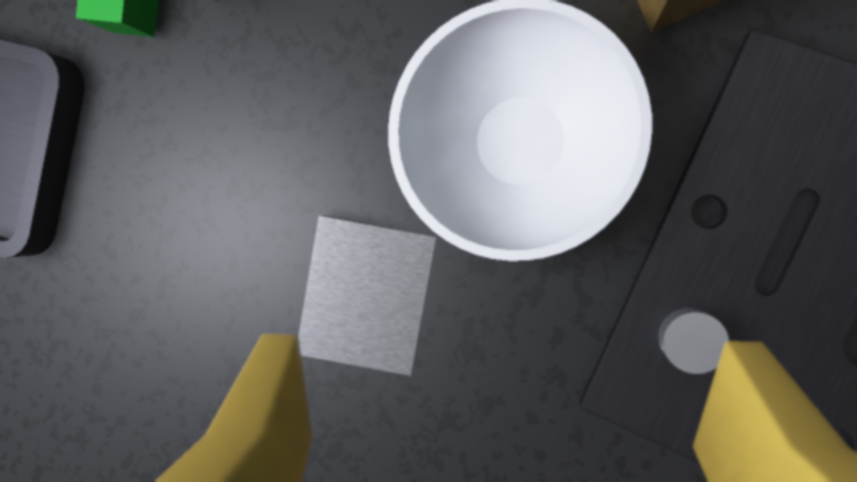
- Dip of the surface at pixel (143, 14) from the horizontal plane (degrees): 90
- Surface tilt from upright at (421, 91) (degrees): 25
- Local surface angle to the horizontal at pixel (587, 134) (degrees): 37
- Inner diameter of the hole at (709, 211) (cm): 1.5
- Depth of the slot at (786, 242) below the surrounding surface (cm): 0.5
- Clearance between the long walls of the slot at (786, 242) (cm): 1.0
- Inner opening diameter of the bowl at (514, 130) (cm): 9.8
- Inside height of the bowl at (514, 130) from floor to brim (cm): 3.6
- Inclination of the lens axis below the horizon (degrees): 78
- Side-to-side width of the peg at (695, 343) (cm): 2.5
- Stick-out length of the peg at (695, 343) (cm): 1.3
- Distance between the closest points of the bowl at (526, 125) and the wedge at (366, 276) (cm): 2.4
